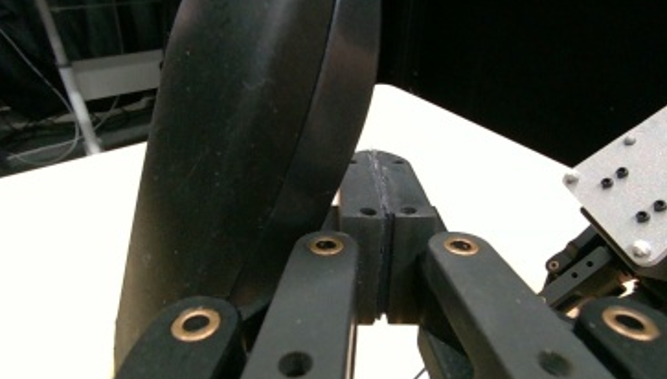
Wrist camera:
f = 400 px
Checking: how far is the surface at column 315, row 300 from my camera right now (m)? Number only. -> 0.061
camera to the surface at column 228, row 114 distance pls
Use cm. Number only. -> 7.8
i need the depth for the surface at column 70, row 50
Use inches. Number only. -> 69.1
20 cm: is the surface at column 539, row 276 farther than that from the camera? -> Yes
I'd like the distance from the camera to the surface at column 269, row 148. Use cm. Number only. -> 7.6
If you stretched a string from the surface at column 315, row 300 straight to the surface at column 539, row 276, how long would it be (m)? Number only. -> 0.323
